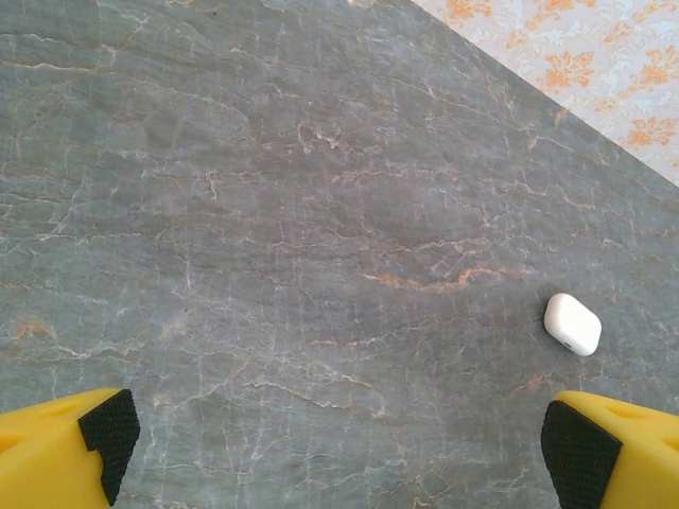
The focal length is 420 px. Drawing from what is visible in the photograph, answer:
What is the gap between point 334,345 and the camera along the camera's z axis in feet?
1.00

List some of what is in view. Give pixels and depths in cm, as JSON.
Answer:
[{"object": "patterned wall", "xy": [594, 64], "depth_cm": 45.3}, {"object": "white case", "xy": [573, 323], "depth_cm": 38.1}]

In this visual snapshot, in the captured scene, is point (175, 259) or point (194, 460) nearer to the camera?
point (194, 460)

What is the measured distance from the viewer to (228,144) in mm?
313

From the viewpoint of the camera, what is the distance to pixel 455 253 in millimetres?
374

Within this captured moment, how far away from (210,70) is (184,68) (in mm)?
20

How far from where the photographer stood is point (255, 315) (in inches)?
11.29

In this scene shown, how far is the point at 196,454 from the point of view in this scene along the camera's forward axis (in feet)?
0.82

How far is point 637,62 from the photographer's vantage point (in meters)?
0.44

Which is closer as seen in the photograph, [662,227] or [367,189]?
[367,189]

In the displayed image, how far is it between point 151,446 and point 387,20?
16.77 inches

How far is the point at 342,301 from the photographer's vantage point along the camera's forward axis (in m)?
0.32

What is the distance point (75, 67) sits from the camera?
28.3 centimetres

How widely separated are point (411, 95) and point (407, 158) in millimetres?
72

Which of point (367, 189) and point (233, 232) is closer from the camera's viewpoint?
point (233, 232)

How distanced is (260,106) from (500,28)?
292 mm

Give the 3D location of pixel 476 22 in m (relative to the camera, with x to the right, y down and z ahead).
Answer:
(0.154, -0.252, 0.447)

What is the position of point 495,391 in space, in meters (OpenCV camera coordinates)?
(0.136, 0.115, 0.350)
